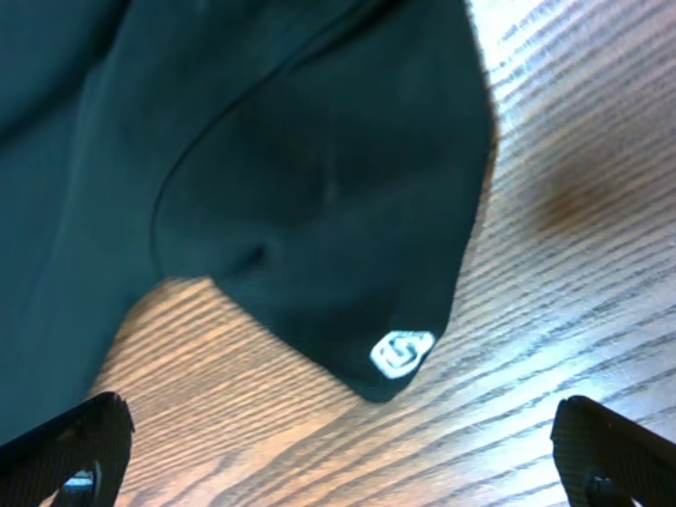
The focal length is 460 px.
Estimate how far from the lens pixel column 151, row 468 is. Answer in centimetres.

23.6 centimetres

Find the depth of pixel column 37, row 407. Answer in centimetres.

25.6 centimetres

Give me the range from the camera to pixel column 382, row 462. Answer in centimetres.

18.1 centimetres

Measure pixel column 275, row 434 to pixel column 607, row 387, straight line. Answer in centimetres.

13.0 centimetres

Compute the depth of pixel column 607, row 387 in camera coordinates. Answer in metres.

0.141 metres

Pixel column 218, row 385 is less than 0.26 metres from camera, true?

Yes

